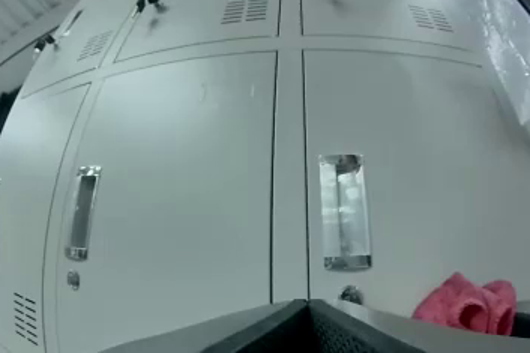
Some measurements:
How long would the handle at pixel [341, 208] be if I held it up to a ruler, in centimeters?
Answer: 10 centimeters.
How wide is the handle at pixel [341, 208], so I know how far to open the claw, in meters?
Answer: Somewhere near 0.04 meters.
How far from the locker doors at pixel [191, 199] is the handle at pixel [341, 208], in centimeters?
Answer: Around 14 centimeters, point to point.
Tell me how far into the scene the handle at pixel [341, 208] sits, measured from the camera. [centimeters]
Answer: About 20 centimeters from the camera.
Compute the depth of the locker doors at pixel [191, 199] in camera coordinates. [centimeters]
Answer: It's 20 centimeters away.
